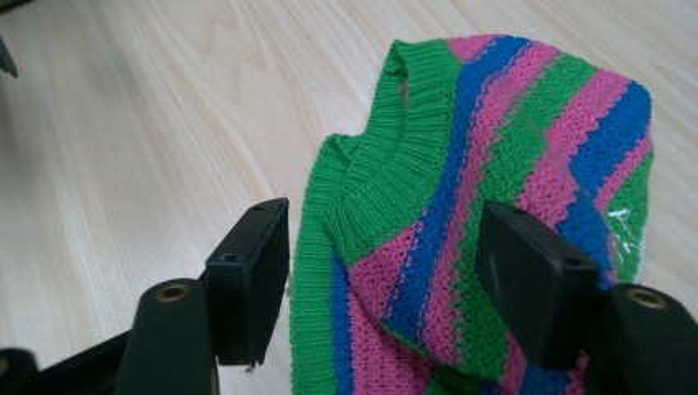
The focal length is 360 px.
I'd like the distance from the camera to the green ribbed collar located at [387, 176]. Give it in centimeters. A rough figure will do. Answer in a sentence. The depth of the green ribbed collar located at [387, 176] is 14 cm.
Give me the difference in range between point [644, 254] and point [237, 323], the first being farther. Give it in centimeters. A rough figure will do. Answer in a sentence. Along the optical axis, point [644, 254] lies beyond point [237, 323] by 7 cm.
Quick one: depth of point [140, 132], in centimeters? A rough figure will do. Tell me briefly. The depth of point [140, 132] is 19 cm.
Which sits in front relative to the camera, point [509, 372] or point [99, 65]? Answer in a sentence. Of point [509, 372] and point [99, 65], the shallower in depth is point [509, 372].
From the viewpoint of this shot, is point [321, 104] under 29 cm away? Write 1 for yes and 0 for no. 1
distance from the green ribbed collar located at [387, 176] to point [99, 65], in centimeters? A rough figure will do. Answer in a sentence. The estimated distance from point [99, 65] to the green ribbed collar located at [387, 176] is 19 cm.
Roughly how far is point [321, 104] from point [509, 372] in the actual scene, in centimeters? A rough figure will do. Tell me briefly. The distance of point [321, 104] from point [509, 372] is about 14 cm.
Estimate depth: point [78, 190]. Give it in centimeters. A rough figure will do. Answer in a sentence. From where the picture was taken, point [78, 190] is about 18 cm away.
